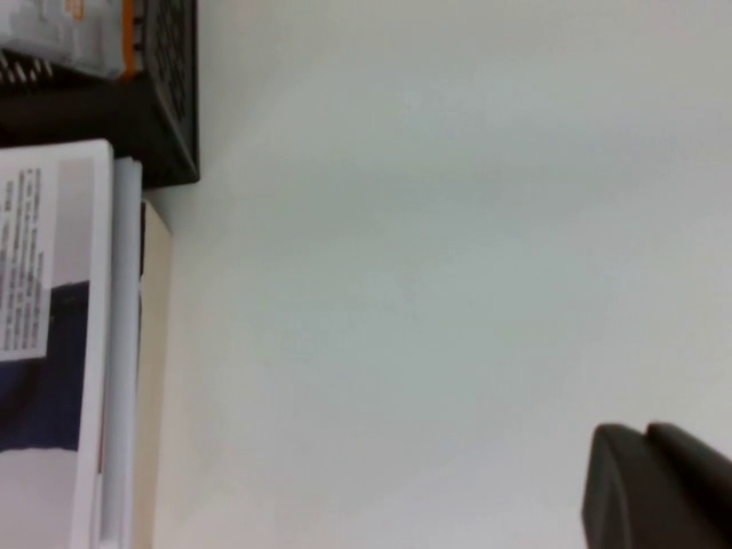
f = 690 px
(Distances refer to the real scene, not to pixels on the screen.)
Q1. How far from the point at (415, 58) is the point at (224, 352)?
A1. Approx. 0.229 metres

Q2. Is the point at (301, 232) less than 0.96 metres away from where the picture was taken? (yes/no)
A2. Yes

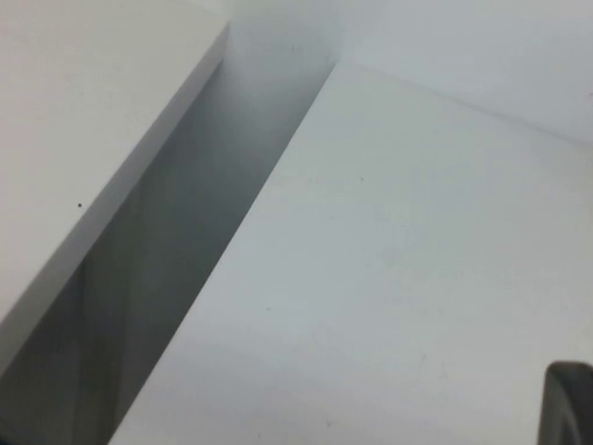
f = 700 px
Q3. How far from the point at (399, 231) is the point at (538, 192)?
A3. Approx. 0.132 metres

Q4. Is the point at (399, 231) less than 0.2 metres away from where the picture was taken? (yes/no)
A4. No

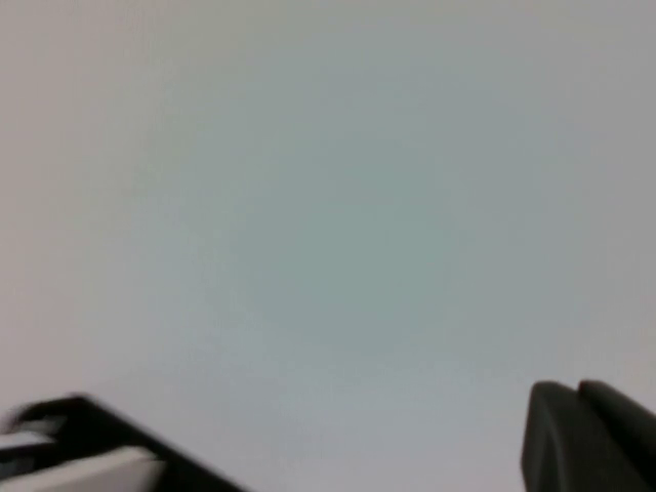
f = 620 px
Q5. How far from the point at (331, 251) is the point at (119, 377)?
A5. Approx. 0.226 metres

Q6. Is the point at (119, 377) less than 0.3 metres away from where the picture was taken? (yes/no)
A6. No

